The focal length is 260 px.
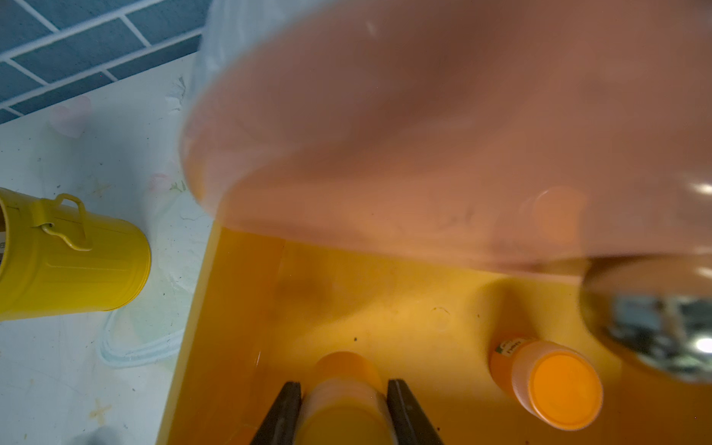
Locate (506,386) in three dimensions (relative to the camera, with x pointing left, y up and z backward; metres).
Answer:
(-0.078, -0.080, -0.132)

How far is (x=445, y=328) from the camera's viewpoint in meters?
0.153

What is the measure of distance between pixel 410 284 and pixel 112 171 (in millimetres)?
344

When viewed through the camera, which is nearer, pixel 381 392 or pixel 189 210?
pixel 381 392

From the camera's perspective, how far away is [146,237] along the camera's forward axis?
0.870 ft

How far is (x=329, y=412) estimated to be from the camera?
6.7cm

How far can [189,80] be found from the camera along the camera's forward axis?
0.305 meters

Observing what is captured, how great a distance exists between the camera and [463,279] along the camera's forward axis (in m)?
0.158

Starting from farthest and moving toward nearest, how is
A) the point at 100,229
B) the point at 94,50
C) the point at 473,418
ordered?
the point at 94,50
the point at 100,229
the point at 473,418

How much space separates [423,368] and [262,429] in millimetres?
109

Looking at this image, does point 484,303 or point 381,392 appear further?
point 484,303

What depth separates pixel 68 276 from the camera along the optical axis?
0.594ft

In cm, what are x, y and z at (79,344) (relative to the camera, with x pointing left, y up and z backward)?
(28.7, -11.8, -24.5)

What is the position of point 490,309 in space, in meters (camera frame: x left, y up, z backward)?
(-0.080, -0.050, -0.154)

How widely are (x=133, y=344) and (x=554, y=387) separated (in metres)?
0.346

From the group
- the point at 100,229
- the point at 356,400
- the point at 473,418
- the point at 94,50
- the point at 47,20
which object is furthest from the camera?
the point at 94,50

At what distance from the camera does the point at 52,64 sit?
0.273 m

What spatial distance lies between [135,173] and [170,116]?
73mm

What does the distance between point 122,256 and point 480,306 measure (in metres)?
0.299

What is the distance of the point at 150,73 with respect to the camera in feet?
1.006

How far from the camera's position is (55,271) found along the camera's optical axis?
0.172 m

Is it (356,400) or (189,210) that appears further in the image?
(189,210)

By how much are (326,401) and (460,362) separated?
0.358 ft
